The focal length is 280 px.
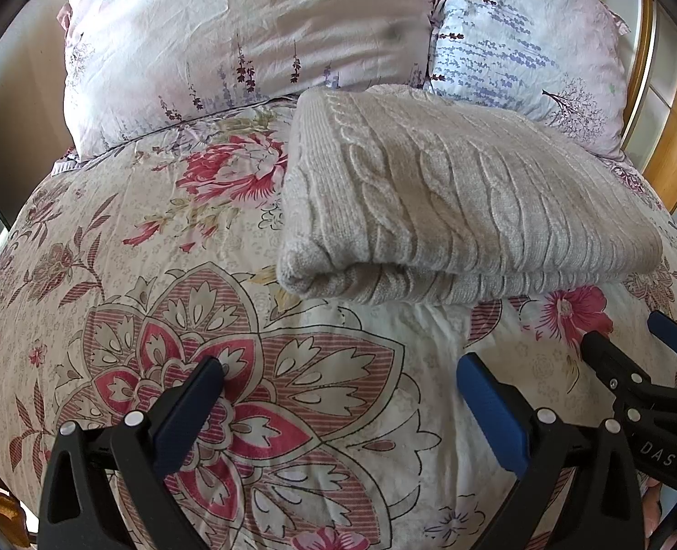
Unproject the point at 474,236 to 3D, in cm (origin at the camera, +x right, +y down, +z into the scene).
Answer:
(4.9, -1.4, 9.3)

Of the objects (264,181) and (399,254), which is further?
(264,181)

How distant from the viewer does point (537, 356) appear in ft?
0.35

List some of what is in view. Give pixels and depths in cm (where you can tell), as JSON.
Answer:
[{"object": "floral bedspread", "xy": [206, 239], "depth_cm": 15.4}, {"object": "beige cable-knit sweater", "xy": [457, 203]}]

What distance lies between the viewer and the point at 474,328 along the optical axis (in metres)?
0.12

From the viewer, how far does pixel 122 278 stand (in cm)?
14.1

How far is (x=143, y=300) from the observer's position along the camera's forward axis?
0.13 m

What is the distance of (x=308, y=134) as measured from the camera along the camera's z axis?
111mm

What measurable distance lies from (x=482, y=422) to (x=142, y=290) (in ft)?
0.59

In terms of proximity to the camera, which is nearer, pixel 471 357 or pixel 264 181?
pixel 471 357

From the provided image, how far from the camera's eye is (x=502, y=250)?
0.315 ft

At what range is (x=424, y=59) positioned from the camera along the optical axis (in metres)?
0.27

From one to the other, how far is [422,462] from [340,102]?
0.566ft

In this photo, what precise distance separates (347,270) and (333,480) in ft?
0.25

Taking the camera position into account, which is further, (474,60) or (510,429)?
(474,60)

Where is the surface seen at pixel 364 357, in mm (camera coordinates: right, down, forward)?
(11, 34, 111)

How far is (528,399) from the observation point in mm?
94

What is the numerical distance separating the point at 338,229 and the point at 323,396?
6.3 cm
